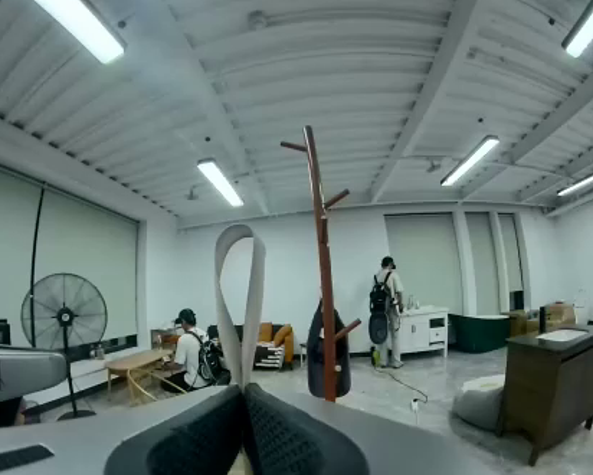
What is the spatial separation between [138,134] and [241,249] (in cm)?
403.7

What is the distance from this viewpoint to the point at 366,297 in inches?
222.52

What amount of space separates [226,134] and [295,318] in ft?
15.231

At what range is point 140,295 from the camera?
4.339m

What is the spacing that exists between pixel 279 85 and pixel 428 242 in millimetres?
5574

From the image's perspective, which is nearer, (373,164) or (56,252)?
(56,252)

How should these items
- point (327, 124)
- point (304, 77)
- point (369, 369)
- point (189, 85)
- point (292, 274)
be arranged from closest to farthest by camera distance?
point (189, 85) < point (304, 77) < point (327, 124) < point (369, 369) < point (292, 274)

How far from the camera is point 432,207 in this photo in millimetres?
6185

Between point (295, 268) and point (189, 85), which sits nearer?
point (189, 85)

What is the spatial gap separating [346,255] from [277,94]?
4.250m

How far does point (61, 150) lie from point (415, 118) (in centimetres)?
560.3

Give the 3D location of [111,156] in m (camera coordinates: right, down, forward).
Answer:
(-3.077, -1.586, 2.884)

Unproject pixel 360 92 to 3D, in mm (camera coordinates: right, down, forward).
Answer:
(945, -1982, 2869)

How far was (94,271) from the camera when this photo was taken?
3.212 m

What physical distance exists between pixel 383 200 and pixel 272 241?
125.24 inches

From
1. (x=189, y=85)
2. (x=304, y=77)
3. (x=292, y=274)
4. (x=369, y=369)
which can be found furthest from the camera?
(x=292, y=274)

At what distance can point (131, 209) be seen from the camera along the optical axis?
4075 millimetres

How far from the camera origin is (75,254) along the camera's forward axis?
9.203 feet

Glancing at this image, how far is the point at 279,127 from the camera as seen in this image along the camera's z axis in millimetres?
3346

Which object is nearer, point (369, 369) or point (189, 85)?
point (189, 85)

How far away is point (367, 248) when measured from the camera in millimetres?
5953

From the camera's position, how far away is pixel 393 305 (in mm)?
4426

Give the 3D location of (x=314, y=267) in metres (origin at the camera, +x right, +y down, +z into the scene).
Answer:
(0.493, 0.778, 5.887)
